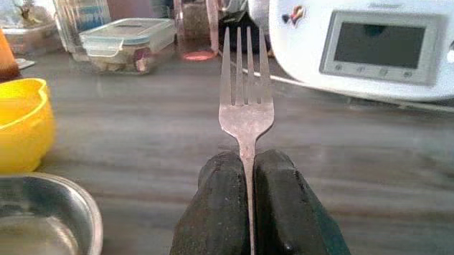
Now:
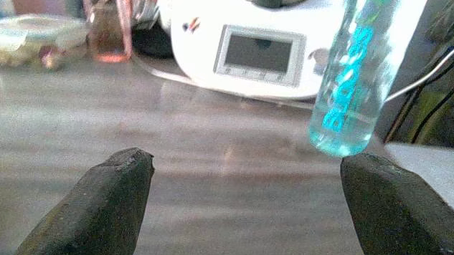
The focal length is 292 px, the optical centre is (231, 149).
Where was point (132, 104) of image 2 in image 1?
hidden
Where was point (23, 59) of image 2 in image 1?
[119, 64]
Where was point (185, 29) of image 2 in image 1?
[285, 21]
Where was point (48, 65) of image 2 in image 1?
[142, 69]
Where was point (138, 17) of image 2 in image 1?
[224, 9]
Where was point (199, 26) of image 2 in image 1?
[301, 16]
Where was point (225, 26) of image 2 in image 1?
[334, 12]
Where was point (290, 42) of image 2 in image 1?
[422, 29]
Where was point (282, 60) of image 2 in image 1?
[412, 52]
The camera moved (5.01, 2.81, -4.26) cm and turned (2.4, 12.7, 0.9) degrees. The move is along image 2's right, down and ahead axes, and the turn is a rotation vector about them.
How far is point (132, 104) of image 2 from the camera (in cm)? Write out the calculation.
In image 1: hidden, so can't triangulate
Estimated depth ~ 37.8 cm
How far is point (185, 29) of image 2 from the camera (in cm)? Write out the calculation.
In image 1: (285, 21)
Lens distortion: small
With the camera's turn undone = (285, 21) rotated by (-2.4, -12.7, -0.9) degrees = (217, 37)
Disparity in x = 217 - 185 = 32 px
Pixels from centre = 217 - 231 = -14 px
Depth = (focal length * move right - pixels from centre * move ahead) / disparity = (292 * 5.01 - (-14) * (-4.26)) / 32 = (1462.92 - 59.64) / 32 = 1403.28 / 32 = 43.9 cm
